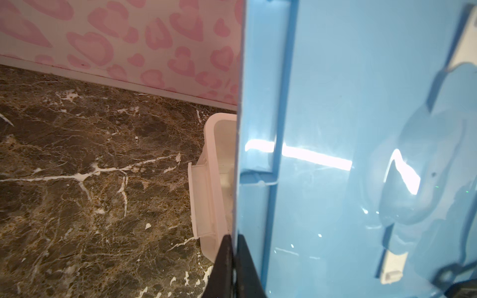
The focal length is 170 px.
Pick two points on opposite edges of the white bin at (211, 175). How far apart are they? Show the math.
Actual size ≈ 25.3 cm
Opposite edges: (207, 258), (213, 114)
Size in pixels = √((213 - 207)² + (258 - 114)²) = 144 px
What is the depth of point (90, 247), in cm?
27.2
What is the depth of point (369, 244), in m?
0.137
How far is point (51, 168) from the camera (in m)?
0.285
